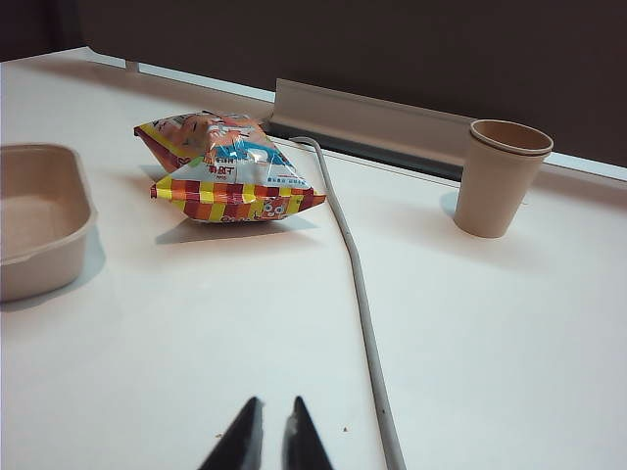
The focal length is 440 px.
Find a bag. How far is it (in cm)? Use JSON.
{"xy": [230, 171], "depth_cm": 36.7}
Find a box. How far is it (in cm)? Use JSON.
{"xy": [39, 255], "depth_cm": 28.4}
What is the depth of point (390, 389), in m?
0.28
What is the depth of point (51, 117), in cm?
60.2
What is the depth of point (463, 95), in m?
0.62
